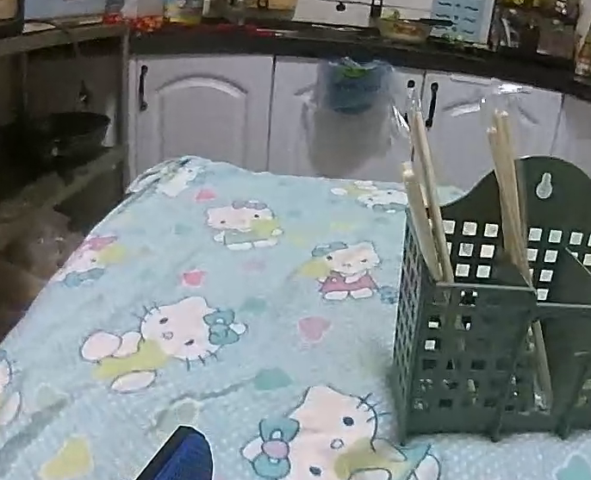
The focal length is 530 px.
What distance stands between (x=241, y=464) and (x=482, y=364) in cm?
14.5

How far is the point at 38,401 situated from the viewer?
1.018 feet

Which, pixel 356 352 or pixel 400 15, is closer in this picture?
pixel 356 352

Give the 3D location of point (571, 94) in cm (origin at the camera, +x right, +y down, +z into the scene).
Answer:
(73.6, -42.1, 128.4)

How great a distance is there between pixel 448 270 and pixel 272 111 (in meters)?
1.24

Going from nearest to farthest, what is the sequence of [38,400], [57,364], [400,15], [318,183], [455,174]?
[38,400]
[57,364]
[318,183]
[455,174]
[400,15]

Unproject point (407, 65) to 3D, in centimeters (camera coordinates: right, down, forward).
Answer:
(28.4, -47.5, 135.6)

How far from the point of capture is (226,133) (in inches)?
57.91

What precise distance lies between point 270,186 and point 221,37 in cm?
83.6

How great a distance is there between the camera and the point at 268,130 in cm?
145.9

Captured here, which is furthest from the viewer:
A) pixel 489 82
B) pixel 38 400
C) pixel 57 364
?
pixel 489 82

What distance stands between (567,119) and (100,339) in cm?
134.8

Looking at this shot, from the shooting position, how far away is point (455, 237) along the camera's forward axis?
1.044 feet

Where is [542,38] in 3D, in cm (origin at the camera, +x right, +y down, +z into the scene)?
(83.3, -74.2, 164.7)

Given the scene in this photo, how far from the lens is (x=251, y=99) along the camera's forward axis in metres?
1.43

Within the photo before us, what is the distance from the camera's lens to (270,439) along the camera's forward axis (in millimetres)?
292

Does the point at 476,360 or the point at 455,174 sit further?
the point at 455,174

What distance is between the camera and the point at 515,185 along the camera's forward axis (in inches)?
11.52

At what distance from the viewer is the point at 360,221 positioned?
0.61 metres

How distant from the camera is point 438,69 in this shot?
1.35 metres

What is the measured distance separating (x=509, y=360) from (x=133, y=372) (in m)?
0.24

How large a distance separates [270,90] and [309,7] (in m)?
0.61

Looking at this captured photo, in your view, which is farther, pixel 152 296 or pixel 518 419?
pixel 152 296
